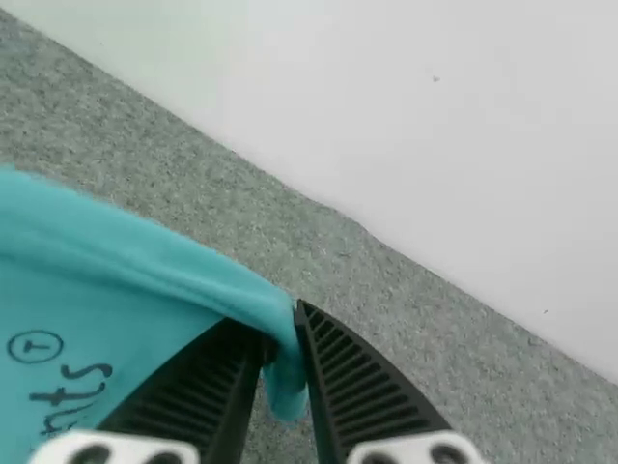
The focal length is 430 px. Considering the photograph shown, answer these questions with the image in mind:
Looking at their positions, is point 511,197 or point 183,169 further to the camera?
point 511,197

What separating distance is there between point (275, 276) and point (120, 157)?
122mm

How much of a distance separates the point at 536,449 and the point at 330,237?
0.218 metres

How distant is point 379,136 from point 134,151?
0.170 metres

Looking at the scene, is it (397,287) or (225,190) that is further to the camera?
(397,287)

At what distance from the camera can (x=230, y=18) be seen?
0.286 metres

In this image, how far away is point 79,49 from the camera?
309mm

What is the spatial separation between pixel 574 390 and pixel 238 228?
0.330m

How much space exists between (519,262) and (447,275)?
2.38 inches

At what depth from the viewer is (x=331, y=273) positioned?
1.019 ft

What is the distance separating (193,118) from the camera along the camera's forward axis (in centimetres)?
32.9

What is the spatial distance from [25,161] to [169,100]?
115mm

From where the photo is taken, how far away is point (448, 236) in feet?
1.231

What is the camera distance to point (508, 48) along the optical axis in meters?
0.267

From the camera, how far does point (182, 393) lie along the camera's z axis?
0.293ft

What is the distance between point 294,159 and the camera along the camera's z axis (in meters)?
0.352

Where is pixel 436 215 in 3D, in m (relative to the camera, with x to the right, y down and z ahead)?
(0.099, -0.015, 0.363)

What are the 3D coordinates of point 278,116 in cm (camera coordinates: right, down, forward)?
(-3.0, -8.8, 33.2)

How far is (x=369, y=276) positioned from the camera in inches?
12.97

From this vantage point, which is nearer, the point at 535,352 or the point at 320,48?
the point at 320,48

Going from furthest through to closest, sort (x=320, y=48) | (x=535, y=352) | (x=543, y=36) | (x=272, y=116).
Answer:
(x=535, y=352) → (x=272, y=116) → (x=320, y=48) → (x=543, y=36)

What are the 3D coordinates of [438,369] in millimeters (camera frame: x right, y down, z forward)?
(86, 98, 313)

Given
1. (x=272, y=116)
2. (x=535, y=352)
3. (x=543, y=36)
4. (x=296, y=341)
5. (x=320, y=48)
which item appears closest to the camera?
(x=296, y=341)
